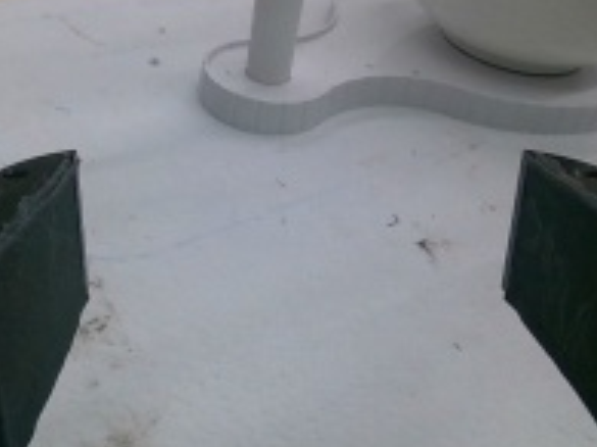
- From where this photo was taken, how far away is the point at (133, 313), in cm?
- ~19.7 cm
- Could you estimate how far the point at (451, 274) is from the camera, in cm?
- ~23.4 cm
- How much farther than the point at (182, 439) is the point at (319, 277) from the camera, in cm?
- ~5.2 cm
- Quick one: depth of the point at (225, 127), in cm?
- ~27.8 cm
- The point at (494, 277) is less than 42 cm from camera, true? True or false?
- true
